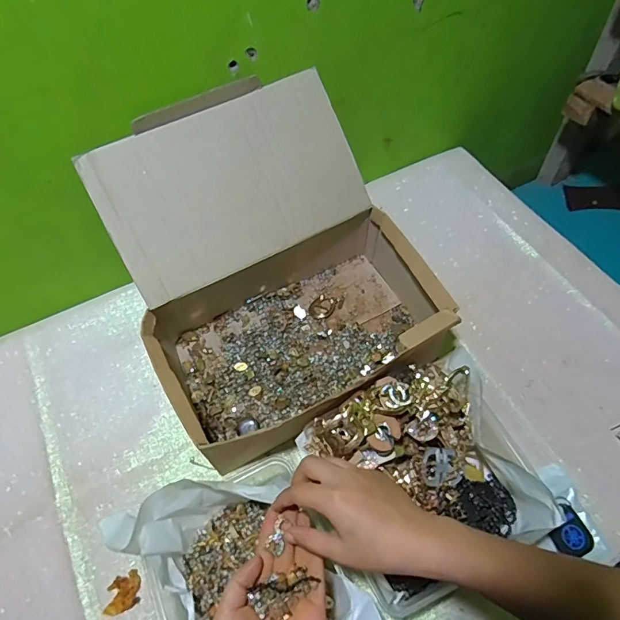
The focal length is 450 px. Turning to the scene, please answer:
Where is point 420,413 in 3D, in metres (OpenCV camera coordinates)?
(0.116, 0.109, 0.473)

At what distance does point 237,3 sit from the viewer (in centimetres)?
47.2

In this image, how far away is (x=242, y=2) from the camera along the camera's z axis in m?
0.473

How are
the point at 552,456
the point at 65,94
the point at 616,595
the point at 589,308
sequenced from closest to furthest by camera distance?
the point at 616,595 < the point at 65,94 < the point at 552,456 < the point at 589,308

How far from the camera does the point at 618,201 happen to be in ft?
2.867

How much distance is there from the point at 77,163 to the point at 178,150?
110mm

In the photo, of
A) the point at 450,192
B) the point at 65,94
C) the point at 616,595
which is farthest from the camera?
the point at 450,192

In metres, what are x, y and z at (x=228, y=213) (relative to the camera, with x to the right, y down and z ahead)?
(-0.099, -0.117, 0.546)

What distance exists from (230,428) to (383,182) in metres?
0.450

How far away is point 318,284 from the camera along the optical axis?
66.1cm

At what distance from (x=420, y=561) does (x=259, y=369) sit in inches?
12.48

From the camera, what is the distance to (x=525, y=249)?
0.658m

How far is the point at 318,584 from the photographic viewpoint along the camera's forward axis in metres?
0.361

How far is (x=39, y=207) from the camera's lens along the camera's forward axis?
1.745 ft

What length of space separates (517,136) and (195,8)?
67.4cm

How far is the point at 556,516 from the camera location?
41.6 cm

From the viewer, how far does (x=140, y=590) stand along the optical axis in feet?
1.523

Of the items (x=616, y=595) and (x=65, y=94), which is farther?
(x=65, y=94)

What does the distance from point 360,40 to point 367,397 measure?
45.0 cm

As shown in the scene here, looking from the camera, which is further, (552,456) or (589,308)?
(589,308)

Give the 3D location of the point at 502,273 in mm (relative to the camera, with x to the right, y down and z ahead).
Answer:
(278, -53, 647)

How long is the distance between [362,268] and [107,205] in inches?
13.92

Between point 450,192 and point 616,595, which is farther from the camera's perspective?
point 450,192
